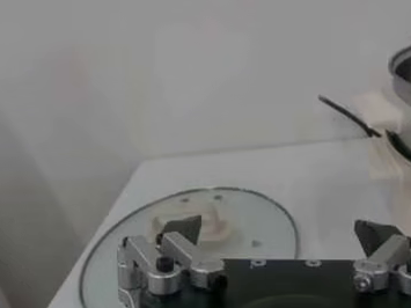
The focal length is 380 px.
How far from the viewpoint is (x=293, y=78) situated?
0.66 m

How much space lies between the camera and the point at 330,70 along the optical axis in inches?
25.11

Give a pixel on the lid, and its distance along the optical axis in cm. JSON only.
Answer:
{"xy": [235, 223], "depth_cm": 53.2}

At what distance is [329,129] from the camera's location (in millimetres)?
690

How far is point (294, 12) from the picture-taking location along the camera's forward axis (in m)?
0.60

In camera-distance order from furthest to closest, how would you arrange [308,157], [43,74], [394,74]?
1. [43,74]
2. [308,157]
3. [394,74]

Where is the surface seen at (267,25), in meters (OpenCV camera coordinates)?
(0.106, -0.216, 0.621)

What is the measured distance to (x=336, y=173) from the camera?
0.60 meters

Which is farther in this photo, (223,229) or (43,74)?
(43,74)

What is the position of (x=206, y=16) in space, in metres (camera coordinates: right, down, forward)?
(0.003, -0.229, 0.631)

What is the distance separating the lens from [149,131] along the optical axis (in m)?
0.75

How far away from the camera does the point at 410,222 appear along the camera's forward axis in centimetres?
37.5

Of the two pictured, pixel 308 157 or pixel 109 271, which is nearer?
pixel 109 271

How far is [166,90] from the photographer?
0.71 meters

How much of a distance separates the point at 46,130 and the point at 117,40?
0.24m

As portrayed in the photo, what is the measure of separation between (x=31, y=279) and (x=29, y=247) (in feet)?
0.33

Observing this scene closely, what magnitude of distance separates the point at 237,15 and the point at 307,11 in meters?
0.12

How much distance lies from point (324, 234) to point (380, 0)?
384 mm
